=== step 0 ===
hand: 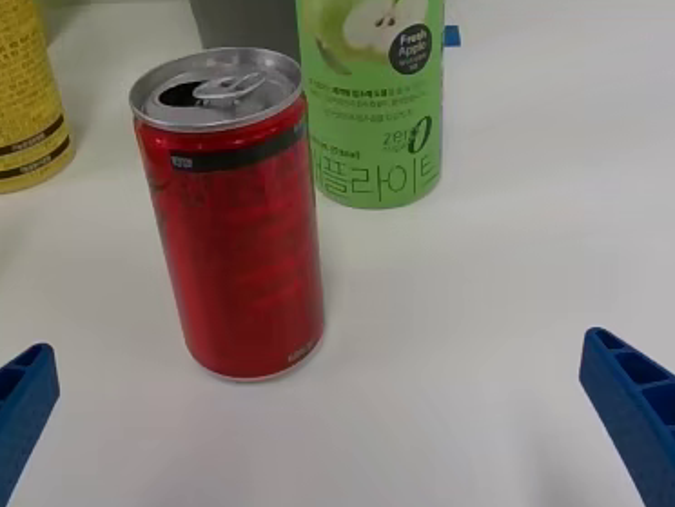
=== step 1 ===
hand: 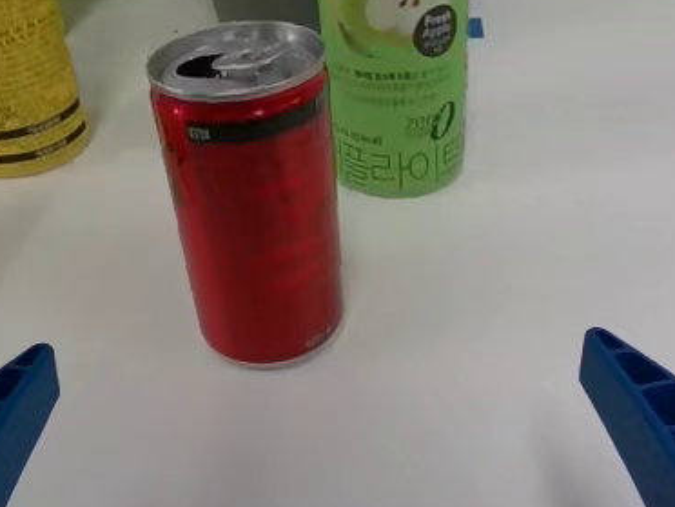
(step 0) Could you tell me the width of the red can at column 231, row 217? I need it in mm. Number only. 50
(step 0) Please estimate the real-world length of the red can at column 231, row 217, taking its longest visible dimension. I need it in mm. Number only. 113
